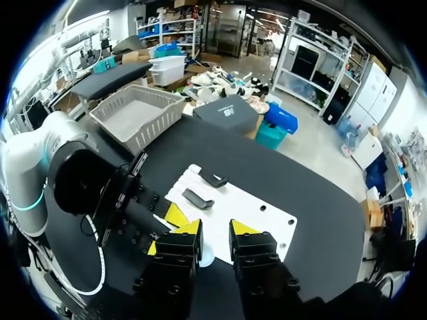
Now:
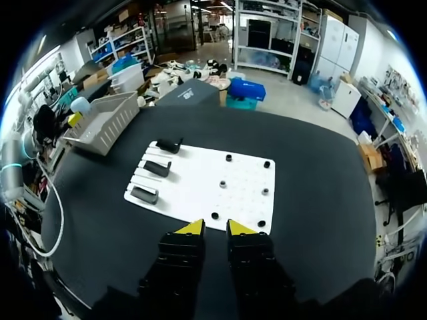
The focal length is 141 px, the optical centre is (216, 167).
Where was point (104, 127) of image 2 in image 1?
[143, 128]
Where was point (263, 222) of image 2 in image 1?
hidden
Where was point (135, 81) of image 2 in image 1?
[175, 73]
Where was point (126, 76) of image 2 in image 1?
[167, 65]
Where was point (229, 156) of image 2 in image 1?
[264, 207]
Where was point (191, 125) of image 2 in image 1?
[233, 158]
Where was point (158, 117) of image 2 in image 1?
[199, 134]
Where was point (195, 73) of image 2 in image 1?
[240, 89]
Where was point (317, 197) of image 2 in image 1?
[318, 256]
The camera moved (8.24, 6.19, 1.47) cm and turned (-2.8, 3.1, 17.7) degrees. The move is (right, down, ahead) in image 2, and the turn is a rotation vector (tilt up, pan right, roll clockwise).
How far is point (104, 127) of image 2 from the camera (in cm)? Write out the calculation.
Same point in image 1: (143, 128)
Lens distortion: too large to triangulate
Estimated depth ~ 29.3 cm
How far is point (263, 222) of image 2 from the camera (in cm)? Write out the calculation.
Same point in image 1: hidden, so can't triangulate
Estimated depth ~ 21.3 cm
